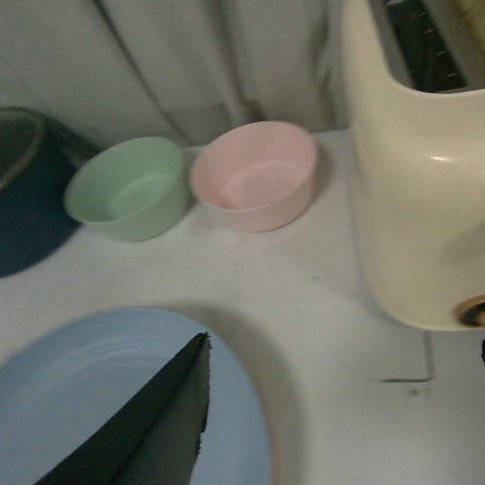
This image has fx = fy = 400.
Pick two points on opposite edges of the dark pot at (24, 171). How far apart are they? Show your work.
True size ≈ 15.5 cm
Edge pixels: (26, 110), (26, 268)
Apparent size = 268 − 110 = 158 px
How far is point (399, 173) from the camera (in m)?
0.178
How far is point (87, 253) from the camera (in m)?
0.390
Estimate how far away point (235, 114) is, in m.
0.383
